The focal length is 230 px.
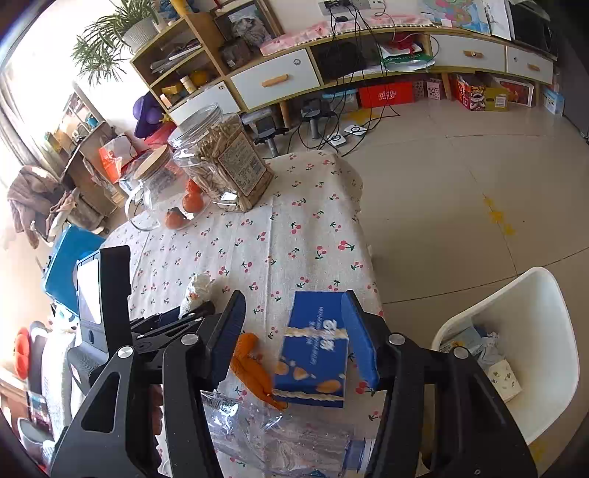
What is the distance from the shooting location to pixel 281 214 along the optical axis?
29.9 cm

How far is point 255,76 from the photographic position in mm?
807

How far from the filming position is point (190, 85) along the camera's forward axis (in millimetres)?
879

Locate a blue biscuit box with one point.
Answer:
(313,360)

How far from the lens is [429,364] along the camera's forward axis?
0.062m

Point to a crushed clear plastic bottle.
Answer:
(276,438)

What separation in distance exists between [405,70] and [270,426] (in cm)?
115.6

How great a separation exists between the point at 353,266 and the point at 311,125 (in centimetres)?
87.6

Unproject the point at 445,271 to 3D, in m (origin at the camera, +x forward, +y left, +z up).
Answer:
(0.457, -0.364, -0.076)

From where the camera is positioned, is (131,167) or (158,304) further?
(131,167)

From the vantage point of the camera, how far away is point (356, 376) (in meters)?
0.169

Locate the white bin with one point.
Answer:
(534,294)

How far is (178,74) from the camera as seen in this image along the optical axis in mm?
917

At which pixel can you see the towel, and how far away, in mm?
(197, 291), 240 mm

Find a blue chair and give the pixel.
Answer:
(66,265)

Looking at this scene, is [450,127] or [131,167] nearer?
[450,127]

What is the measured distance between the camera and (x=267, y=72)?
0.792 m

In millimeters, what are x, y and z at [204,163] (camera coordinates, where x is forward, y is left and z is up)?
(260, 114, 97)

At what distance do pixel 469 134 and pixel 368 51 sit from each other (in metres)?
0.574

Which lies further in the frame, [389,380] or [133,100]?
[133,100]

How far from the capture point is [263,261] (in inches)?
10.62

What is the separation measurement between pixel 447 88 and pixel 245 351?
51.26 inches
